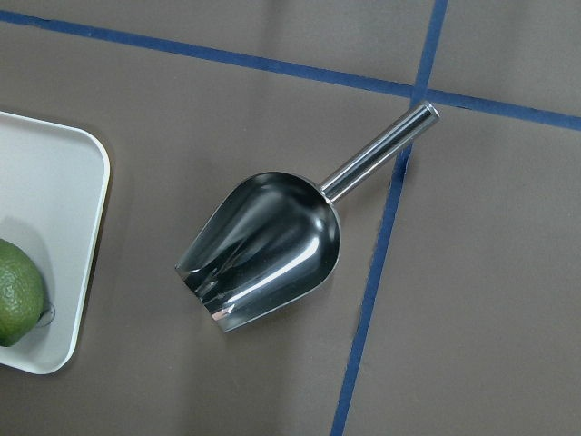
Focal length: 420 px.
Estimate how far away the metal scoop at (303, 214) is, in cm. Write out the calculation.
True size ≈ 23.6 cm
Edges: (199, 298), (435, 110)
Apparent size = √((435 - 199)² + (298 - 110)²) = 302 px
Depth = focal length · true size / apparent size = 420 · 23.6 / 302 = 32.8 cm
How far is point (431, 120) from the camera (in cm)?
28.3
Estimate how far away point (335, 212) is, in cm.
30.3
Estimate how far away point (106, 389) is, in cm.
38.3
